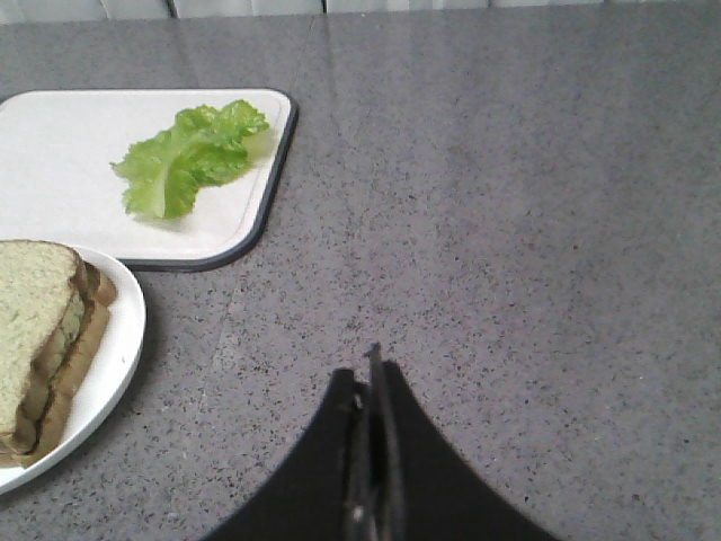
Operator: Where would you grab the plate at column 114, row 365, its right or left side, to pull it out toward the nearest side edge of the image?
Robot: Left
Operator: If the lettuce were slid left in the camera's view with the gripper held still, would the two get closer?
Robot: No
